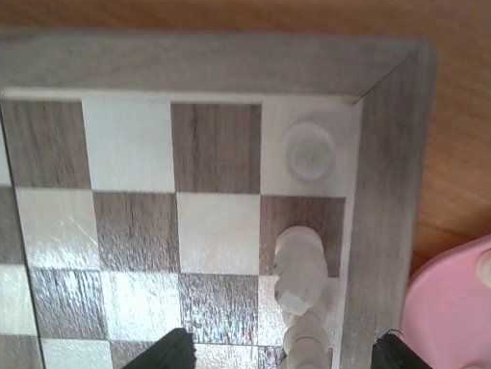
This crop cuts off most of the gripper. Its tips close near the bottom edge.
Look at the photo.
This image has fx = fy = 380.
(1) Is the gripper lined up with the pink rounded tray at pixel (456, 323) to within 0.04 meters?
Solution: Nope
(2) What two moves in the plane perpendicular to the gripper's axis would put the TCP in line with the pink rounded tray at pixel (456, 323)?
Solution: Right: 76 millimeters and down: 44 millimeters
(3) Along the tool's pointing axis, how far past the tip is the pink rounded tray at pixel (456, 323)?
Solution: Roughly 62 millimeters
